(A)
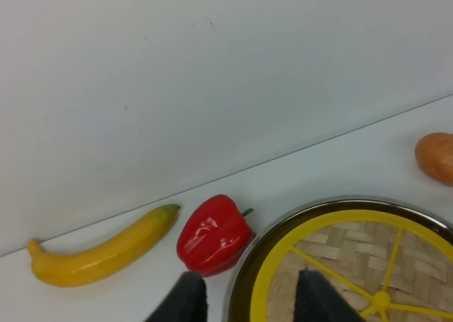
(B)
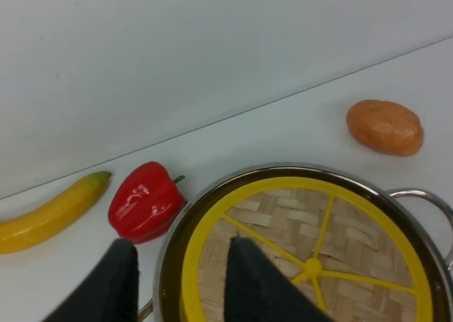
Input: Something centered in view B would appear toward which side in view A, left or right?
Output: Right.
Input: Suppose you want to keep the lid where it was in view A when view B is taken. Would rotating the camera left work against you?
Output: No.
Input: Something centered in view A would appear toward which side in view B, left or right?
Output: Left.
